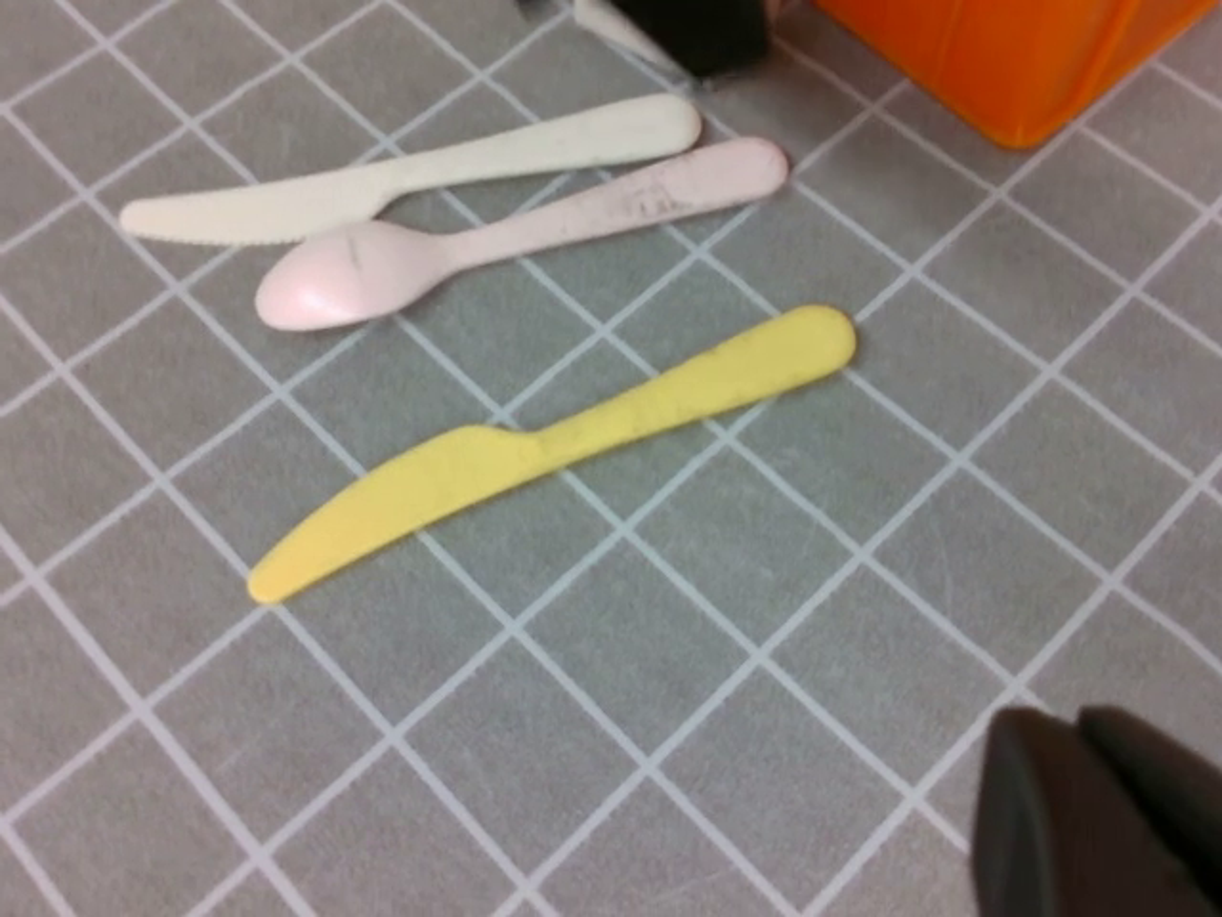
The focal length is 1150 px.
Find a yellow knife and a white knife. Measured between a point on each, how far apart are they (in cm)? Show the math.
Yellow knife: pixel (464, 467), depth ≈ 31.4 cm
White knife: pixel (652, 125), depth ≈ 36.3 cm
Gap across the image ≈ 12.0 cm
Depth gap = 36.3 - 31.4 = 4.9 cm
Distance = sqrt(gap across the image^2 + depth gap^2) = sqrt(12.0^2 + 4.9^2) = 13.0 cm
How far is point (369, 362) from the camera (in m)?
0.333
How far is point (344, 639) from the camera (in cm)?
29.7
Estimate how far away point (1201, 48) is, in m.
0.381
